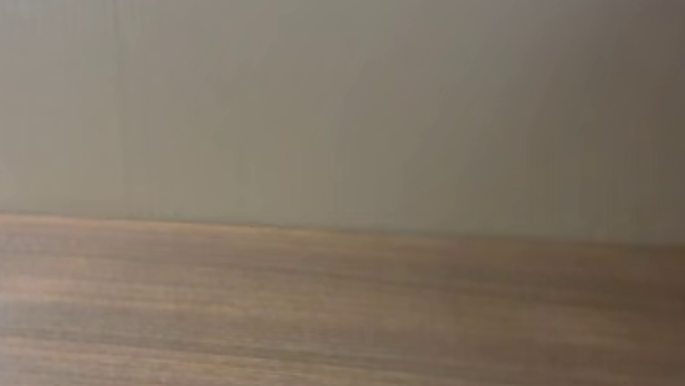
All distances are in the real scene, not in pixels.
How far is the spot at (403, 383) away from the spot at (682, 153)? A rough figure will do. About 15 in, straight-line.
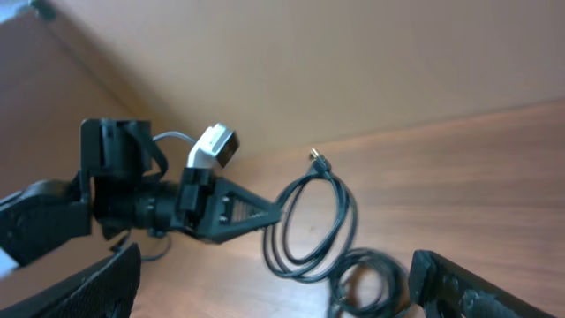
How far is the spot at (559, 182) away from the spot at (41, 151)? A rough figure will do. About 46 in, straight-line.
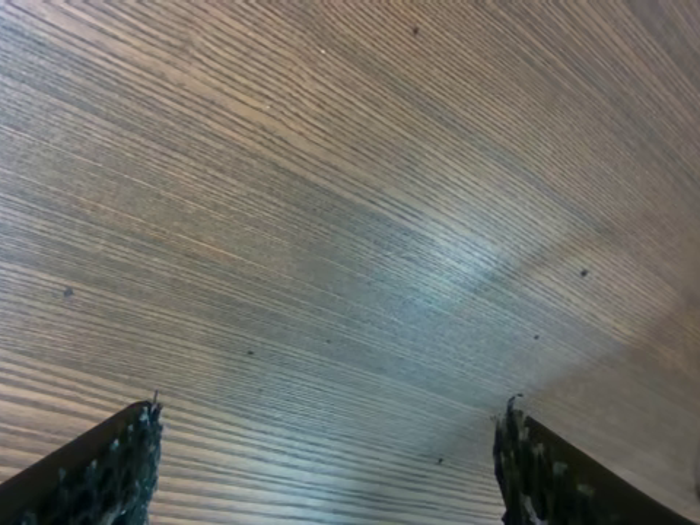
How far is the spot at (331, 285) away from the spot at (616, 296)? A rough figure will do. About 8 in, straight-line.
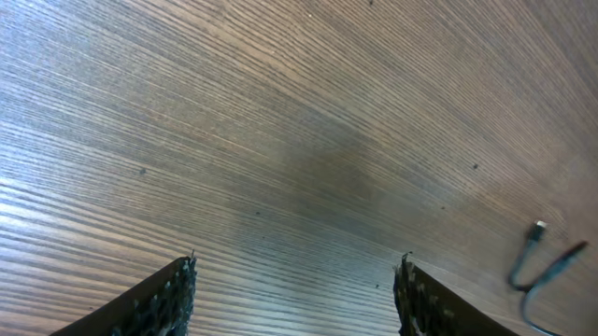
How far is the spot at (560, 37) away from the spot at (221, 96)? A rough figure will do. About 12 in, straight-line.
